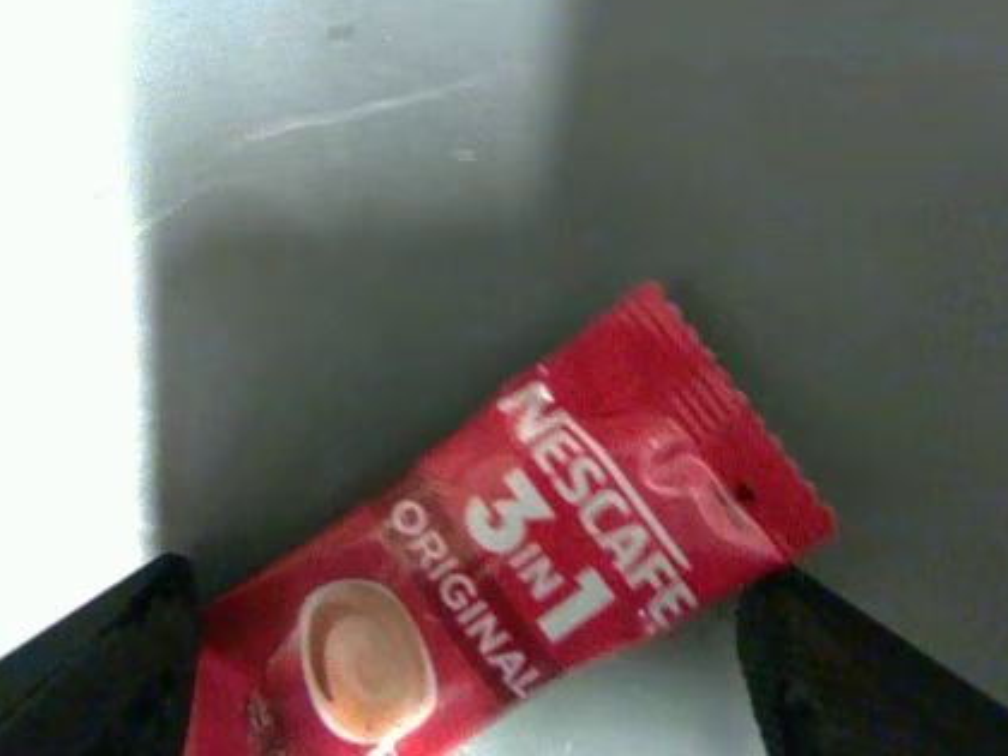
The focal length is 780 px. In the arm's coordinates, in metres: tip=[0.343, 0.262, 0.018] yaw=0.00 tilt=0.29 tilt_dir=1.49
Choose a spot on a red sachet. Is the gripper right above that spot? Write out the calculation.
Red sachet: pixel (610, 500)
Where the gripper would land: (456, 601)
Offset right in the picture ~ 0.017 m
Offset up in the picture ~ 0.016 m
Picture right, in the arm's axes = (cos(yaw), sin(yaw)) = (cos(0.00), sin(0.00)) = (1.000, 0.000)
Picture up, in the arm's axes = (-sin(yaw), cos(yaw)) = (0.000, 1.000)
Move = offset right * picture right + offset up * picture up = 0.017 * (1.000, 0.000) + 0.016 * (0.000, 1.000) = (0.017, 0.016) m
Goal = tip + move = (0.343, 0.262) + (0.017, 0.016) = (0.360, 0.278) m
Distance to move = sqrt(0.017**2 + 0.016**2) = 0.023 m
Lined up (within 0.02 m)? 0.023 >= 0.02, so no
